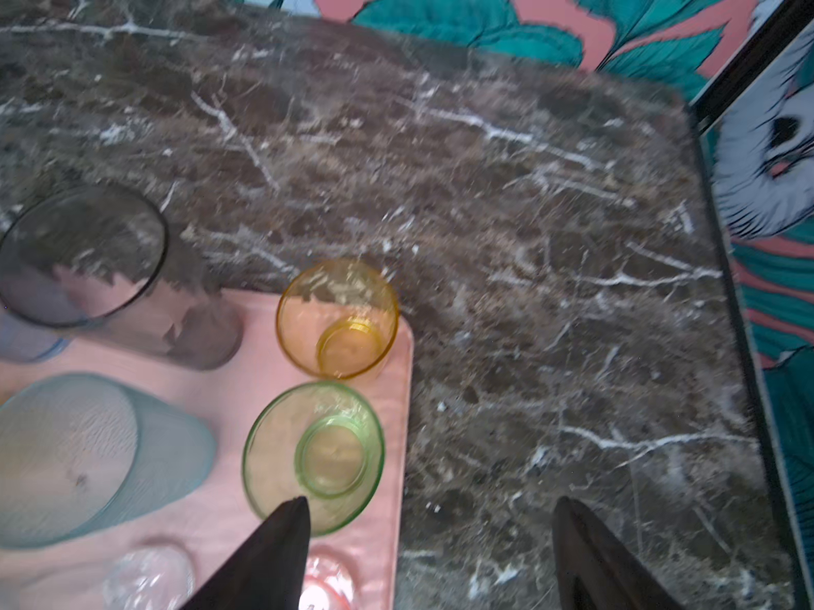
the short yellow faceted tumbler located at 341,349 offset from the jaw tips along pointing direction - 21.7 centimeters
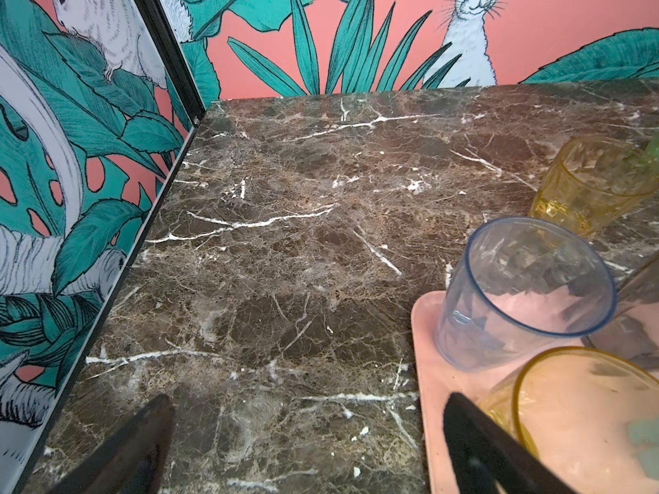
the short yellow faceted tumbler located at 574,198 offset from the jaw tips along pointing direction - 22.2 centimeters
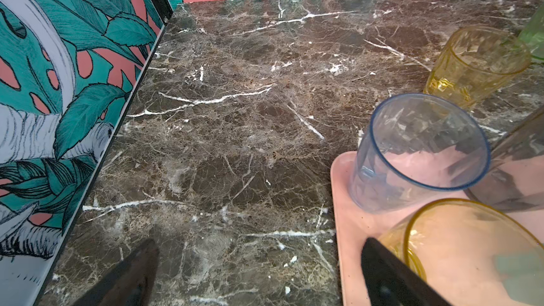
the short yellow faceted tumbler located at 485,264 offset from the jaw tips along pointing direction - 3.7 centimeters
